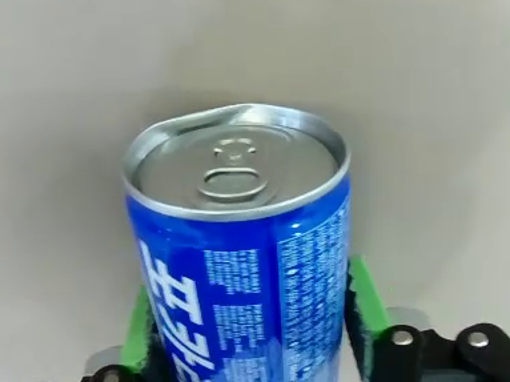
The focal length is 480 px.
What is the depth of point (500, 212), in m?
0.164
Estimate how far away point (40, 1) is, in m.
0.114
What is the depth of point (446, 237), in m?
0.167
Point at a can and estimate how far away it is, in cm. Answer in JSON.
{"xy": [239, 189], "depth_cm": 9.9}
